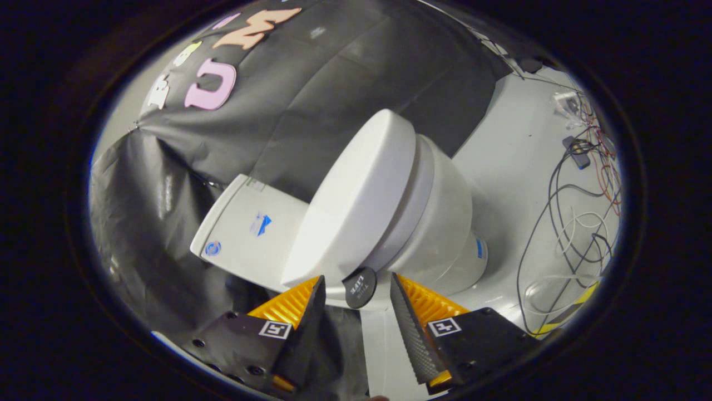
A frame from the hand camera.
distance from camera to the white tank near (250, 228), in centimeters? That's 44.3 cm.
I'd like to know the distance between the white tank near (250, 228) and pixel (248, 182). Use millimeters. That's roughly 186 mm.
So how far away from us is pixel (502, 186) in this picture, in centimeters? About 44.3 cm.
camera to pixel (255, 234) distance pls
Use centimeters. That's 44.3 cm.
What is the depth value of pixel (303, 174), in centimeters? About 72.0 cm from the camera.
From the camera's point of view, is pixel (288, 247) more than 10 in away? yes
